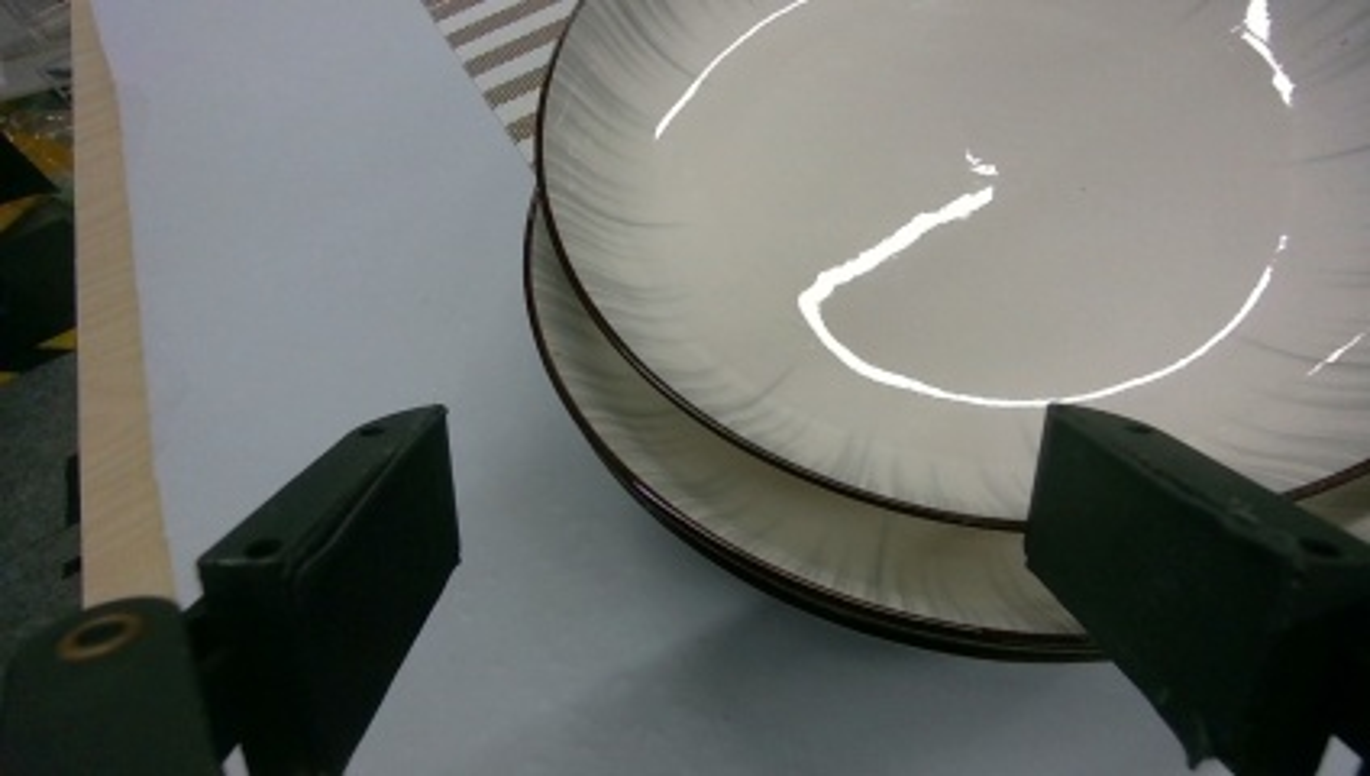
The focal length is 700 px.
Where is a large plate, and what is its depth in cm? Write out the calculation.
Pixel: (916, 599)
Edge pixels: (534, 327), (1032, 658)
Apparent size = √((1032 − 534)² + (658 − 327)²) = 598 px
Real size ≈ 9.7 cm
Distance = focal length × real size / apparent size = 700 × 9.7 / 598 = 11.4 cm
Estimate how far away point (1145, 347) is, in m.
0.146
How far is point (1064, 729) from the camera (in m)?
0.126
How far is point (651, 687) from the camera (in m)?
0.139
